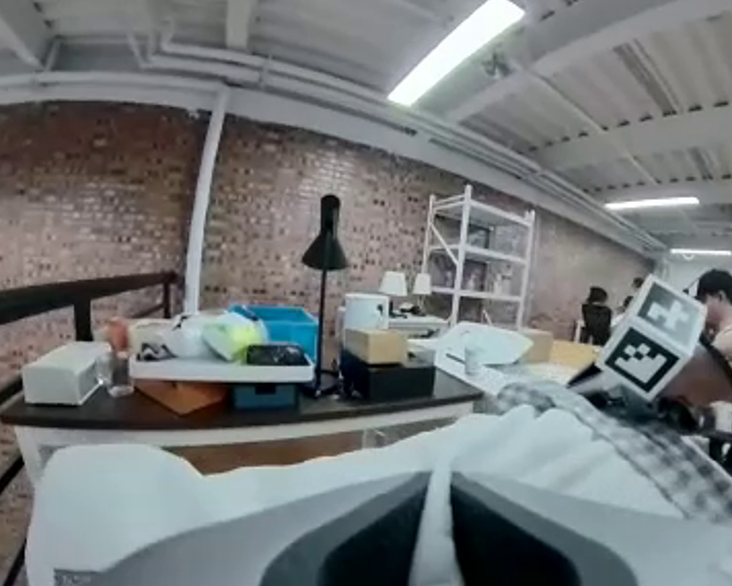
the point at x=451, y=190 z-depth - 335 centimeters
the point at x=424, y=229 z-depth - 326 centimeters
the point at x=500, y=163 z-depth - 332 centimeters
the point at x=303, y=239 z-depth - 285 centimeters
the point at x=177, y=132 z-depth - 244 centimeters
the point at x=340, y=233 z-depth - 296 centimeters
